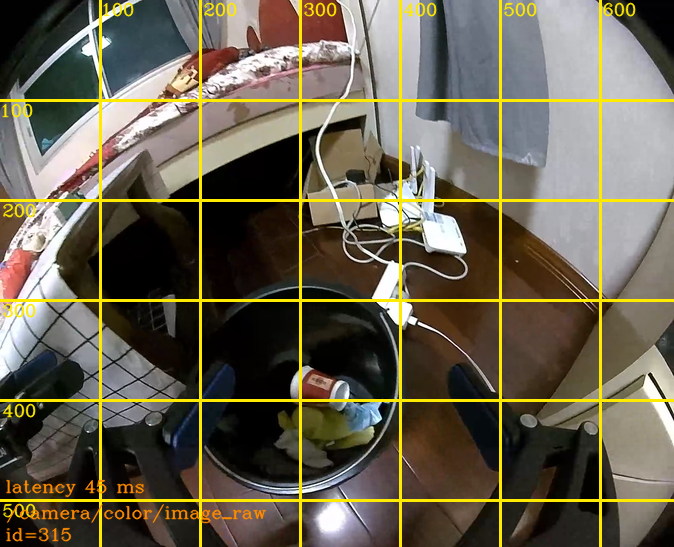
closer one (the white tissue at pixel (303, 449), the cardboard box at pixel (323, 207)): The white tissue
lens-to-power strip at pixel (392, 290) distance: 0.50 m
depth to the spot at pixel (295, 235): 0.77 m
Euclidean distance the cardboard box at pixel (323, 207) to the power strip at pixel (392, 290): 0.36 m
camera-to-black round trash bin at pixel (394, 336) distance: 0.24 m
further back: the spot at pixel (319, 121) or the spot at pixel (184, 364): The spot at pixel (319, 121)
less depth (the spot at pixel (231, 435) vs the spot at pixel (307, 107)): The spot at pixel (231, 435)
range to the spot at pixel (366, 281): 0.61 m
